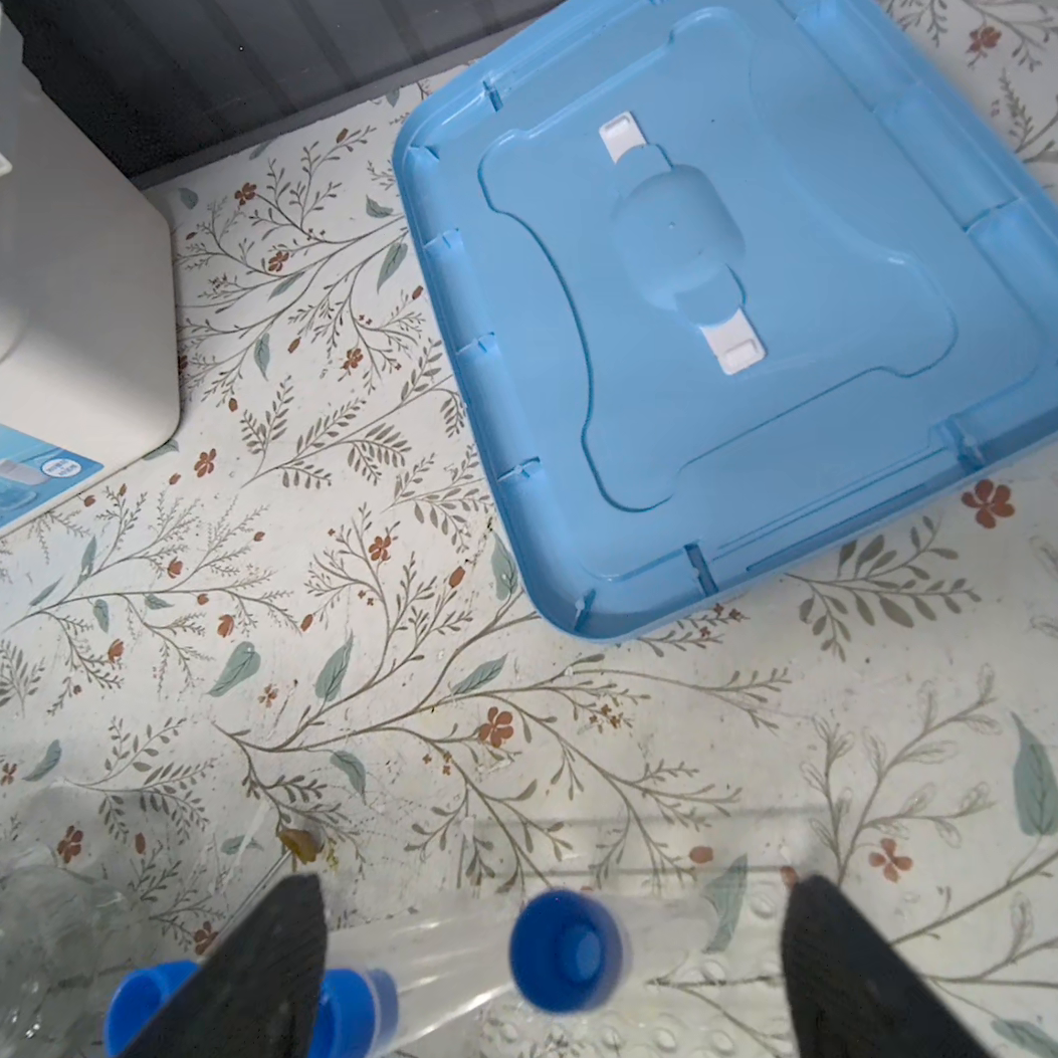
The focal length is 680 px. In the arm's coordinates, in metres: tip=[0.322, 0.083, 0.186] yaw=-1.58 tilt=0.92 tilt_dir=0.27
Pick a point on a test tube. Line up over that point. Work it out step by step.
Test tube: at (587, 939)
Going straight down, the gripper lands at: (574, 906)
Error right in the image: about 0.000 m
Error up in the image: about -0.006 m
Image right, in the arm's axes = (cos(yaw), sin(yaw)) = (cos(-1.58), sin(-1.58)) = (-0.009, -1.000)
Image up, in the arm's axes = (-sin(yaw), cos(yaw)) = (1.000, -0.009)
Move = error right * image right + error up * image up = 0.000 * (-0.009, -1.000) + (-0.006) * (1.000, -0.009) = (-0.006, 0.000) m
New position = tip + move = (0.322, 0.083) + (-0.006, 0.000) = (0.316, 0.083) m
Length of the move = sqrt((-0.006)^2 + 0.000^2) = 0.006 m
Lined up to begin with (within 0.02 m)? 0.006 < 0.02, so yes
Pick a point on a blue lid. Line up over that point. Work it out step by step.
Blue lid: at (775, 303)
Going straight down, the gripper lands at: (574, 906)
Error right in the image: about 0.051 m
Error up in the image: about 0.209 m
Image right, in the arm's axes = (cos(yaw), sin(yaw)) = (cos(-1.58), sin(-1.58)) = (-0.009, -1.000)
Image up, in the arm's axes = (-sin(yaw), cos(yaw)) = (1.000, -0.009)
Move = error right * image right + error up * image up = 0.051 * (-0.009, -1.000) + 0.209 * (1.000, -0.009) = (0.209, -0.053) m
New position = tip + move = (0.322, 0.083) + (0.209, -0.053) = (0.531, 0.030) m
Length of the move = sqrt(0.209^2 + (-0.053)^2) = 0.216 m
Lined up to begin with (within 0.02 m)? 0.216 >= 0.02, so no
